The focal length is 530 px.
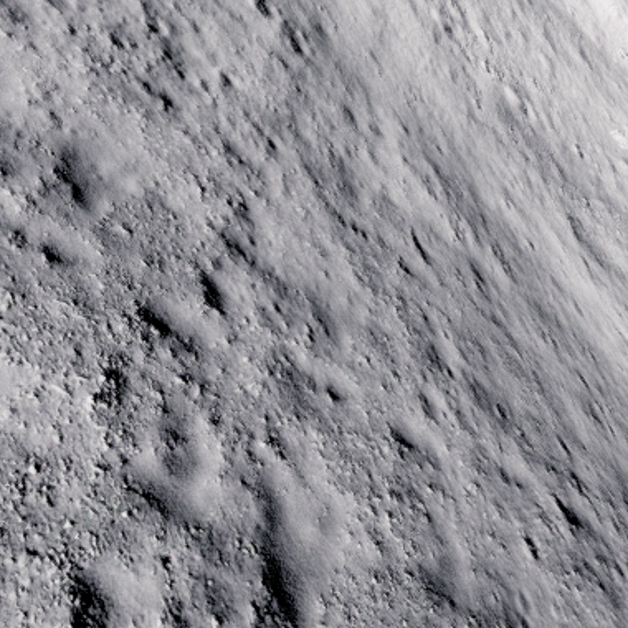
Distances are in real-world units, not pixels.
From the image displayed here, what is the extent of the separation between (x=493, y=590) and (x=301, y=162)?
8494 millimetres

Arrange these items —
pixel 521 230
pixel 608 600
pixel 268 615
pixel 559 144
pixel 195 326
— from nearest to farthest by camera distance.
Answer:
pixel 268 615 → pixel 195 326 → pixel 608 600 → pixel 521 230 → pixel 559 144

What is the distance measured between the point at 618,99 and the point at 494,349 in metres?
26.7

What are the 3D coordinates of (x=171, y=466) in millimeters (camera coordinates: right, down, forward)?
(-1551, 1696, 6064)

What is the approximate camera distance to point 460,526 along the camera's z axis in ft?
26.0

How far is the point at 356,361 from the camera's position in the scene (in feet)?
28.6

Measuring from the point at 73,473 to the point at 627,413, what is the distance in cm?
1352

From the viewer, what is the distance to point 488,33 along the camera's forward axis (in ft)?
77.1

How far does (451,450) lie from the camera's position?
879cm

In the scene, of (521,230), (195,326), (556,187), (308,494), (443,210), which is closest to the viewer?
(308,494)

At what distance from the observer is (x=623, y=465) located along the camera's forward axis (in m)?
11.8

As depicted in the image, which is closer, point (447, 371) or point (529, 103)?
point (447, 371)

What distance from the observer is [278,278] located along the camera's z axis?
878 cm

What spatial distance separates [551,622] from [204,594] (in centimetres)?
566

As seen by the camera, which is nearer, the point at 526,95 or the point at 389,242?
the point at 389,242

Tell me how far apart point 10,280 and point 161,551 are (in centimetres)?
340

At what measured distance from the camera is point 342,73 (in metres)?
14.1

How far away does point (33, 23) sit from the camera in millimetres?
8696

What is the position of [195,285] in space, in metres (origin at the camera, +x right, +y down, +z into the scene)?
(-1.63, -0.41, 7.72)

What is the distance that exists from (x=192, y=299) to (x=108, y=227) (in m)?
1.45

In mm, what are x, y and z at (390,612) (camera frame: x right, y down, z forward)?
(979, 3716, 6499)

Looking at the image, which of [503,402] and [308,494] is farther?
[503,402]

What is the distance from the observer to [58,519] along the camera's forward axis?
5232 millimetres
